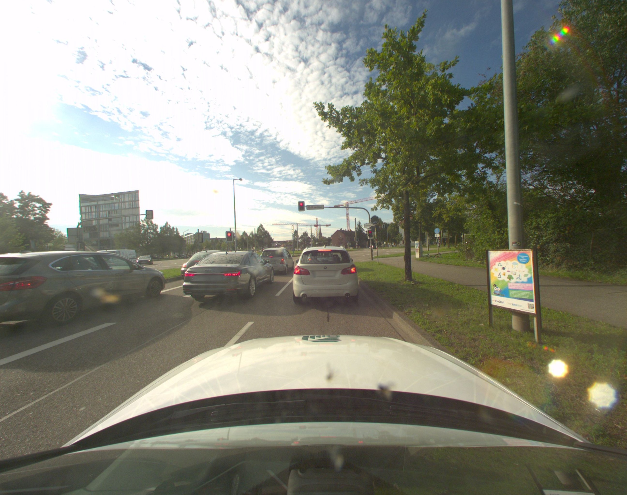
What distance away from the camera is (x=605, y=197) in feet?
23.3

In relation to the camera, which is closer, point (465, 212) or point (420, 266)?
point (465, 212)

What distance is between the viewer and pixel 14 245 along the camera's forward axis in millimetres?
26665

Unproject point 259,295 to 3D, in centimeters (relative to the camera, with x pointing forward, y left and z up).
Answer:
(750, 185, -158)

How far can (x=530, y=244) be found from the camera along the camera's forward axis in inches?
357

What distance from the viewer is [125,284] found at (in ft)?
21.2

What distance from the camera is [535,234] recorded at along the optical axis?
8.76m

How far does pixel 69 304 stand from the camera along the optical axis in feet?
16.6

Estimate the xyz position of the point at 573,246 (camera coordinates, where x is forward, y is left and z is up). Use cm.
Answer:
(781, -853, -1)

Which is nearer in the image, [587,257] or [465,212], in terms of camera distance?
[587,257]

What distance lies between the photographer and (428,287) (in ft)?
24.0

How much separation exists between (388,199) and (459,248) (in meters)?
10.5

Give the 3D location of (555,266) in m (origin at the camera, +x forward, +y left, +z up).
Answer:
(8.13, -8.25, -0.71)

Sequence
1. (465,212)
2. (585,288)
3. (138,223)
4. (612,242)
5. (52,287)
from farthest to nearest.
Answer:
(138,223) > (465,212) > (612,242) > (585,288) > (52,287)

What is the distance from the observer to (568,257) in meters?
7.73

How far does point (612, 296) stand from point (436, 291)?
338cm

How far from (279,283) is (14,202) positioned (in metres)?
70.7

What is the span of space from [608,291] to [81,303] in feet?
39.9

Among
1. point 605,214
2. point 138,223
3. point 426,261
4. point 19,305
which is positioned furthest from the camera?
point 138,223

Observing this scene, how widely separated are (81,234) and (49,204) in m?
44.5

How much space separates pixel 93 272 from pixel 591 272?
13739 millimetres

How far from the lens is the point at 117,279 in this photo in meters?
6.23
